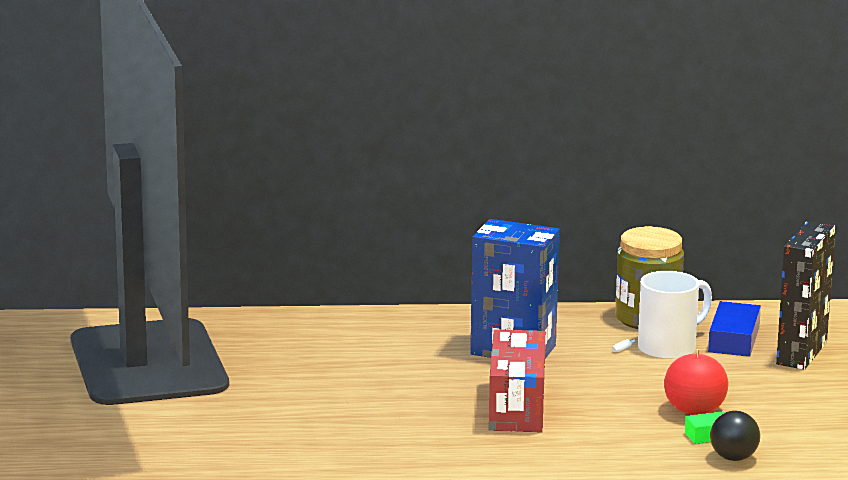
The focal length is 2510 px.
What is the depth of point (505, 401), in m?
2.922
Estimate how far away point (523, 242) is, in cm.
306.3
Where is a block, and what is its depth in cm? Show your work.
Position in the image: (734, 328)
Opposite edges: (711, 326), (757, 331)
Size in pixels = √((757 - 711)² + (331 - 326)²) = 46 px
Real size ≈ 5.7 cm
Depth = focal length · real size / size in pixels = 2510 · 5.7 / 46 = 311.0 cm
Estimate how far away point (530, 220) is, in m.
3.528
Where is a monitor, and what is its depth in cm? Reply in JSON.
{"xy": [146, 225], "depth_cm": 298.8}
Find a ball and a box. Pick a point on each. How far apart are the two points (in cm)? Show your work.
Ball: at (735, 435), depth ≈ 283.8 cm
Box: at (517, 381), depth ≈ 291.2 cm
Offset across the image ≈ 25.0 cm
Depth offset = 291.2 - 283.8 = 7.4 cm
Distance = √(offset across the image² + depth offset²) = √(25.0² + 7.4²) = 26.1 cm
